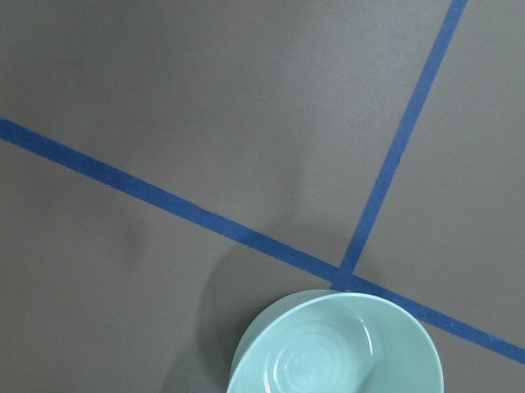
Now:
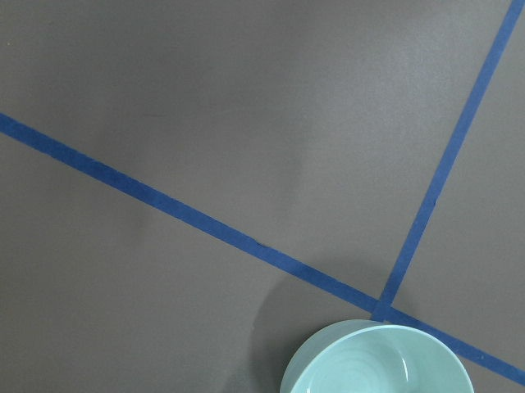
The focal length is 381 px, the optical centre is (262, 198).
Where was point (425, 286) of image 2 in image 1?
[389, 250]
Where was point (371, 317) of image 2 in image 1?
[331, 286]
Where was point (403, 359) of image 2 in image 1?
[366, 329]
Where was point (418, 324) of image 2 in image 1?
[382, 292]
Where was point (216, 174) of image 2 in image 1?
[148, 131]
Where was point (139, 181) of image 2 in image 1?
[57, 141]
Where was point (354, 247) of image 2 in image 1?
[311, 211]
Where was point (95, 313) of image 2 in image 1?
[13, 294]
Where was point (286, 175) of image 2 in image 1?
[231, 131]
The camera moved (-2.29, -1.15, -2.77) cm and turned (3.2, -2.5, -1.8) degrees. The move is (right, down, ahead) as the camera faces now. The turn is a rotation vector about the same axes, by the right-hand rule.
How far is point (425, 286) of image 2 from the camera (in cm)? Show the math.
Same point in image 1: (389, 250)
Lens distortion: small
Without the rotation = (389, 250) rotated by (-3.2, 2.5, 1.8) degrees = (407, 277)
Parallax in x = 407 - 425 = -18 px
Pixels from centre = 407 - 262 = 145 px
Depth = (focal length * move right - pixels from centre * move ahead) / parallax = (381 * (-2.29) - 145 * (-2.77)) / (-18) = (-872.49 - (-401.65)) / (-18) = -470.84 / (-18) = 26.2 cm
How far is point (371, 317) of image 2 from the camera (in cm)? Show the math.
Same point in image 1: (331, 286)
Lens distortion: small
Without the rotation = (331, 286) rotated by (-3.2, 2.5, 1.8) degrees = (346, 312)
Parallax in x = 346 - 371 = -25 px
Pixels from centre = 346 - 262 = 84 px
Depth = (focal length * move right - pixels from centre * move ahead) / parallax = (381 * (-2.29) - 84 * (-2.77)) / (-25) = (-872.49 - (-232.68)) / (-25) = -639.81 / (-25) = 25.6 cm
